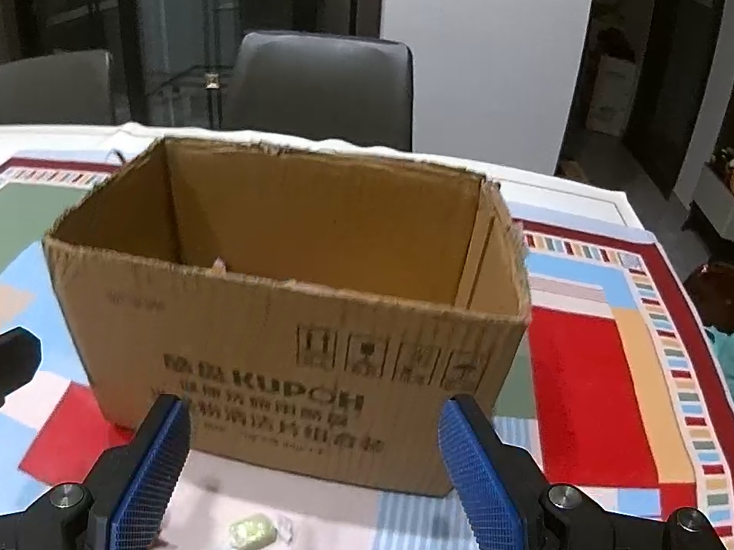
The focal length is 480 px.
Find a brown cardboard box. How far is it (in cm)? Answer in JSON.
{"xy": [275, 349], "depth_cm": 20.6}
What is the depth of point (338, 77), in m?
0.88
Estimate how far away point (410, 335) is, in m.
0.18
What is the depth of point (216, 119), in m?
1.67
